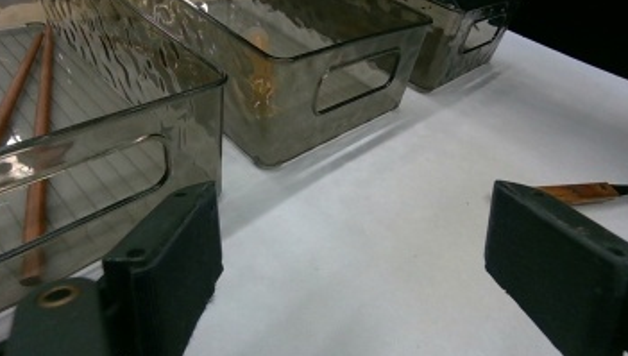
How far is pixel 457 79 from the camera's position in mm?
395

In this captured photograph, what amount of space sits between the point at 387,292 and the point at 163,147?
0.127 metres

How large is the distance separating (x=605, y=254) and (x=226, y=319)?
14.9 centimetres

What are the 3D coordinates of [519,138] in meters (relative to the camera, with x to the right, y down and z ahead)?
(0.178, -0.034, 0.329)

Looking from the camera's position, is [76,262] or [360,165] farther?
[360,165]

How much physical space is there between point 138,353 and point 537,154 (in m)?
0.331

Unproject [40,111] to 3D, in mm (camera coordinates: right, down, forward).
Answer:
(-169, -41, 242)

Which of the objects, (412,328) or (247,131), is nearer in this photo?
(412,328)

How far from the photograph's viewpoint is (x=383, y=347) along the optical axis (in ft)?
0.573

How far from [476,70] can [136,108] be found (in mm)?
374

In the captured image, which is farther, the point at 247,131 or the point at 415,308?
the point at 247,131

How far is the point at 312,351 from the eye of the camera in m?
0.168

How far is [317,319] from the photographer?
18.0cm

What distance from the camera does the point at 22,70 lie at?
0.271 meters

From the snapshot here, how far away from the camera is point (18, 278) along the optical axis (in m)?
0.153

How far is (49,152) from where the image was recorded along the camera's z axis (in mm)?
132

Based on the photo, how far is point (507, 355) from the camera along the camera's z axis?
0.594 feet
